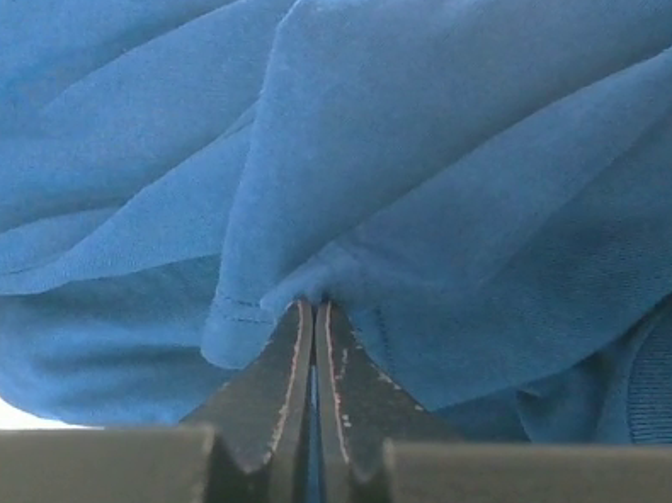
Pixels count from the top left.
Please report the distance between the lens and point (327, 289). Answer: Approximately 16.1 centimeters
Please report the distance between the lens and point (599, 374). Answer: Approximately 15.8 centimeters
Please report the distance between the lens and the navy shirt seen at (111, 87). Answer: Approximately 21.7 centimeters
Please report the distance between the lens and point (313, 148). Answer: Approximately 15.4 centimeters
